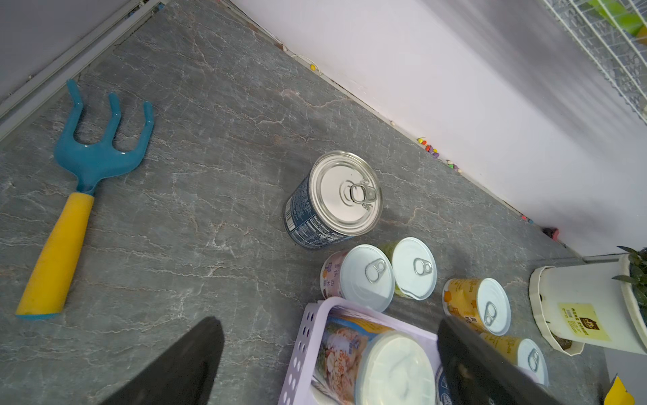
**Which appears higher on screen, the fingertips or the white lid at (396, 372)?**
the fingertips

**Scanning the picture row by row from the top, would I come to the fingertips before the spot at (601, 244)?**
no

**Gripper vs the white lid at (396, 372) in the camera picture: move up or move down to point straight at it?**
down

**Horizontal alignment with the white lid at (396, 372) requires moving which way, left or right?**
right

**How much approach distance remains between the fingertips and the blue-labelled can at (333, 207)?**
13.3 cm

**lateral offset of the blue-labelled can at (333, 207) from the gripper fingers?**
right: 0.7 cm

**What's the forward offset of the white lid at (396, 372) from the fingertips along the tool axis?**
3.1 cm

